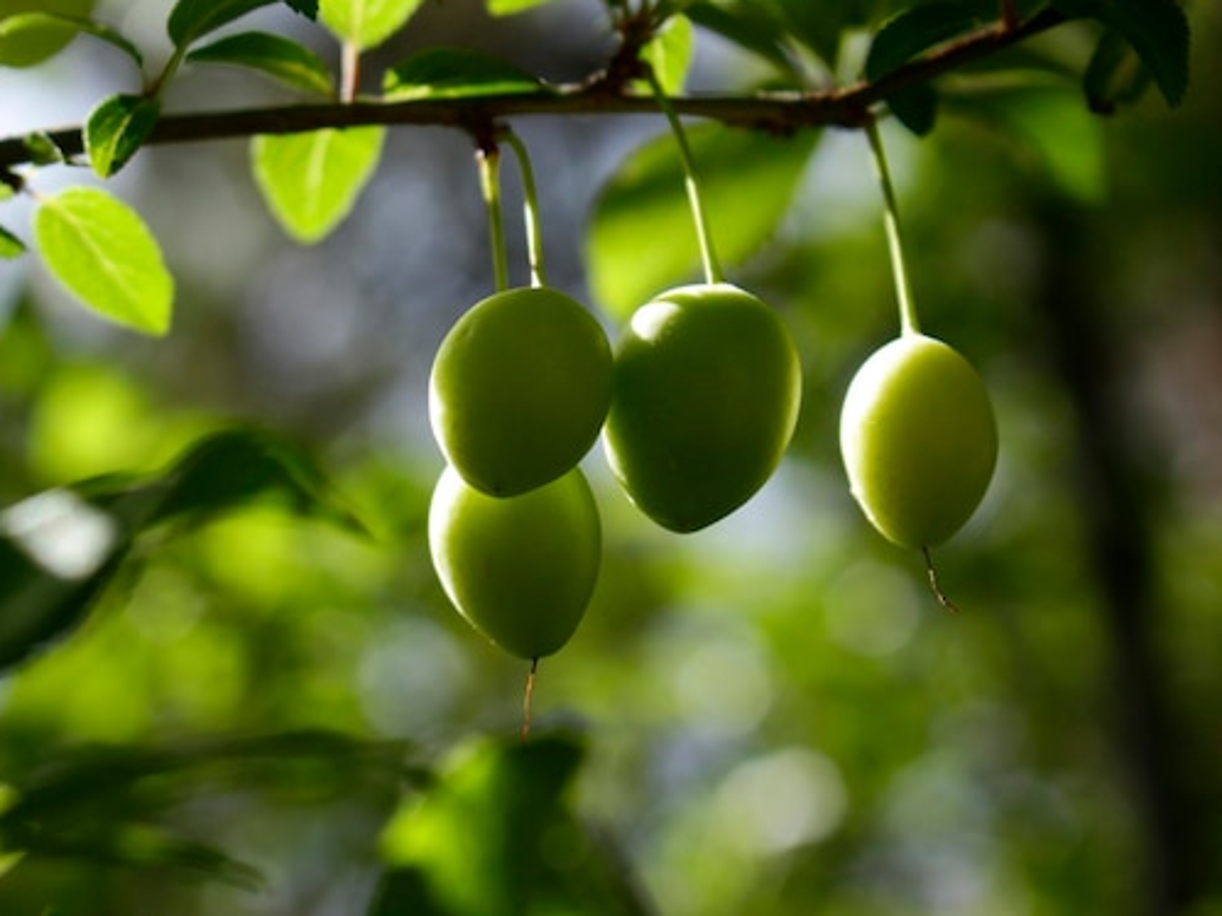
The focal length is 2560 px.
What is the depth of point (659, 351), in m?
0.244
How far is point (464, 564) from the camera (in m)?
0.252
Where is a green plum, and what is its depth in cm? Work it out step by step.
Pixel: (701, 402)
Endpoints: (672, 530), (728, 285)
Size in the image = √((728 - 672)² + (530 - 285)²) = 251 px
Physical size ≈ 2.4 cm
Depth = focal length × physical size / size in the image = 2560 × 2.4 / 251 = 24.5 cm
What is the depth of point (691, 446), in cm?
24.2
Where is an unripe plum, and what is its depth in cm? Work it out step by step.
Pixel: (919, 439)
Endpoints: (914, 334), (922, 547)
Size in the image = √((922 - 914)² + (547 - 334)²) = 213 px
Physical size ≈ 2.1 cm
Depth = focal length × physical size / size in the image = 2560 × 2.1 / 213 = 25.2 cm
